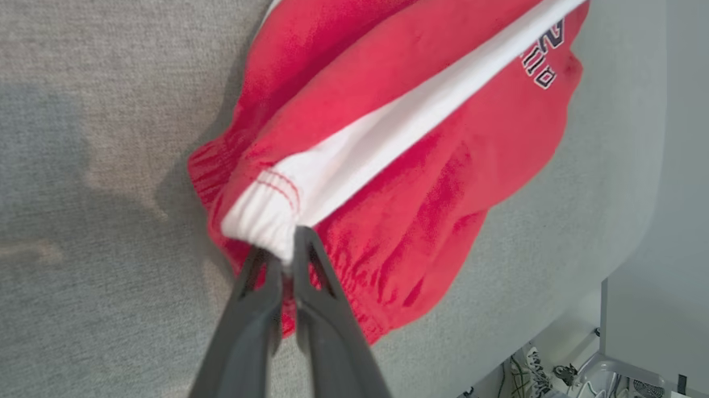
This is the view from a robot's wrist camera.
Of the two, the surface at x=220, y=53 and the surface at x=89, y=348, the one nearest the camera is the surface at x=89, y=348.
The depth of the surface at x=541, y=213 is 0.36 meters.
The estimated depth of the surface at x=121, y=190 from the camera is 0.14 meters.
The surface at x=52, y=238 has a depth from the camera of 0.12 meters.
The distance from the camera to the surface at x=408, y=57 is 0.15 meters.
From the viewpoint of this photo, the surface at x=254, y=121 is 0.16 meters away.
As the crow flies, the surface at x=52, y=238 to the surface at x=220, y=53 is 0.10 meters.
The surface at x=121, y=190 and the surface at x=254, y=121 sit about 0.06 meters from each other.
